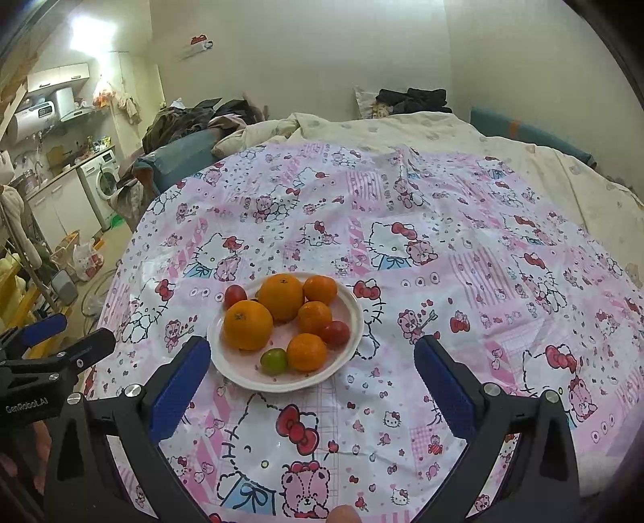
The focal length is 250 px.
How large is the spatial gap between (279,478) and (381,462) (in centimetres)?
9.6

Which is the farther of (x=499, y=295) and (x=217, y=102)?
(x=217, y=102)

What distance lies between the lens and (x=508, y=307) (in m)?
0.259

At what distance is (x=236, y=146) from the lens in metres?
0.837

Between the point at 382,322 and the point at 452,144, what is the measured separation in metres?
0.974

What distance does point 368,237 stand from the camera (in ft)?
1.463

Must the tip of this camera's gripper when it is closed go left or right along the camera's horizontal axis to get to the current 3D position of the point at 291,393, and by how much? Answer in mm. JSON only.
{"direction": "left", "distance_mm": 23}

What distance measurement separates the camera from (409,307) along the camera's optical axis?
300 millimetres

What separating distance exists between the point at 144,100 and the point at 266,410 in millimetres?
3727

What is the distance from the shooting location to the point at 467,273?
0.320 meters

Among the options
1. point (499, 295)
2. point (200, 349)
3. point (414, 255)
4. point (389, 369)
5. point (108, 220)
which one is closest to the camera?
point (200, 349)

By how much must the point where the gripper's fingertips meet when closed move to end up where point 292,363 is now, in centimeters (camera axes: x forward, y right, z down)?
(12.7, -2.3, 6.8)

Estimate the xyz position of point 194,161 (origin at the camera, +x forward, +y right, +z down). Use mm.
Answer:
(661, -366, -331)

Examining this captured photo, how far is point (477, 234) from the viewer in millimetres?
360

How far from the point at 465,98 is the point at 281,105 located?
123.0cm

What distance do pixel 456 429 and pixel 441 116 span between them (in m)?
1.427

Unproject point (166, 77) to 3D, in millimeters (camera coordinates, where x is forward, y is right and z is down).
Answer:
(1117, -1018, -1327)

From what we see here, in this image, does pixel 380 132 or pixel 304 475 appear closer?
pixel 304 475

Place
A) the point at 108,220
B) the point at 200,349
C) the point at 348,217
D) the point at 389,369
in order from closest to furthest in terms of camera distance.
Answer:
the point at 200,349
the point at 389,369
the point at 348,217
the point at 108,220

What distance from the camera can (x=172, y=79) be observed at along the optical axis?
3.708ft

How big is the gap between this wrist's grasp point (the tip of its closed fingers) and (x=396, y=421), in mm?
158

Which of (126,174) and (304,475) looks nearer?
(304,475)

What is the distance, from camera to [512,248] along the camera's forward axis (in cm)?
34.5

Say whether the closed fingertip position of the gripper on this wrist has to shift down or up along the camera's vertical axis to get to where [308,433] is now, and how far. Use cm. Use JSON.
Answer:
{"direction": "down", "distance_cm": 13.0}

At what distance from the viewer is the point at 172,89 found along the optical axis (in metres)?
1.172

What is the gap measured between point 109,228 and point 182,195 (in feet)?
8.081

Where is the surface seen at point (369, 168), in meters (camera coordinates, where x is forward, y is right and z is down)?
(0.577, 0.144, -0.250)
